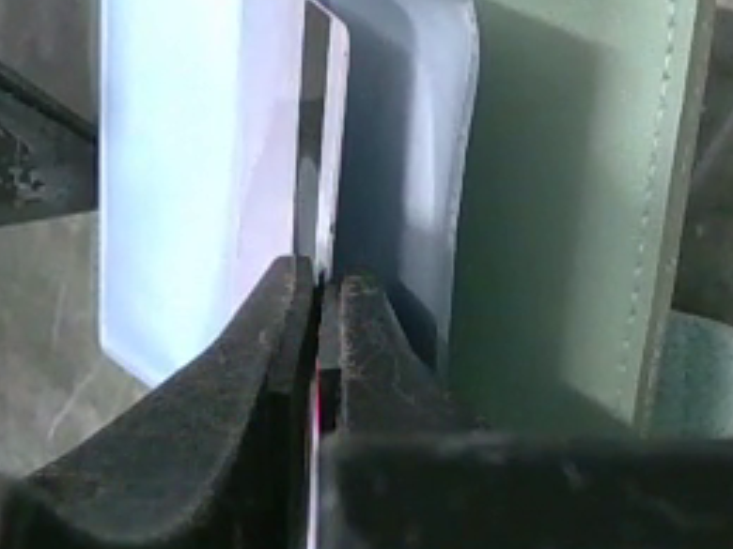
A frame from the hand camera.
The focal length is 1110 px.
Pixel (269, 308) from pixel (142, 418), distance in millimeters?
34 millimetres
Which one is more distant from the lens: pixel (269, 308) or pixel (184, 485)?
Pixel (269, 308)
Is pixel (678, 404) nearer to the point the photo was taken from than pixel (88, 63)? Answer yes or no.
Yes
